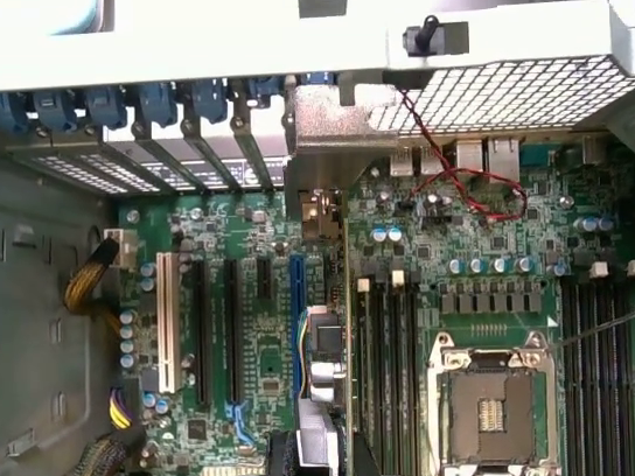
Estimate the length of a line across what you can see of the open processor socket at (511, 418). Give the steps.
Real size ≈ 7.7 cm
Edge pixels: (428, 418), (557, 418)
Apparent size = 557 − 428 = 129 px
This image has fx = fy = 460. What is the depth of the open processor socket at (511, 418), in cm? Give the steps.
Distance from the camera = focal length × real size / apparent size = 460 × 7.7 / 129 = 27.5 cm
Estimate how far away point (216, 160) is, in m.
0.223
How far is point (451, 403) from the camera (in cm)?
28.0
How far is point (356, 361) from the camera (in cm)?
28.6
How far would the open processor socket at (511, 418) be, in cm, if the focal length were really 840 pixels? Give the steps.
Distance from the camera = focal length × real size / apparent size = 840 × 7.7 / 129 = 50.1 cm
